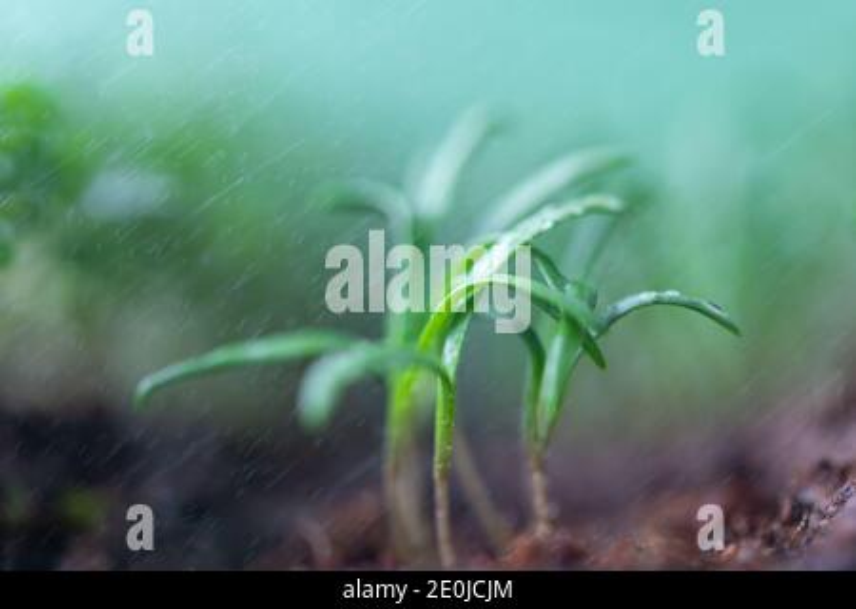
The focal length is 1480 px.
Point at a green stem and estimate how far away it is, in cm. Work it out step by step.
Pixel: (444, 472)
Opposite edges: (444, 385), (444, 568)
Size in the image = 568 - 385 = 183 px
Real size: about 2.0 cm
Depth = focal length * real size / size in the image = 1480 * 2.0 / 183 = 16.2 cm
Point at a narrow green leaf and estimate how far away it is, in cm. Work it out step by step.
Pixel: (244, 358)
Opposite edges: (137, 385), (352, 337)
Size in the image = sqrt((352 - 137)^2 + (385 - 337)^2) = 220 px
Real size: about 2.2 cm
Depth = focal length * real size / size in the image = 1480 * 2.2 / 220 = 14.8 cm
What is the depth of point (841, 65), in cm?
20.3
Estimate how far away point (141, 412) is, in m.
0.198
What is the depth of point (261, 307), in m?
0.210
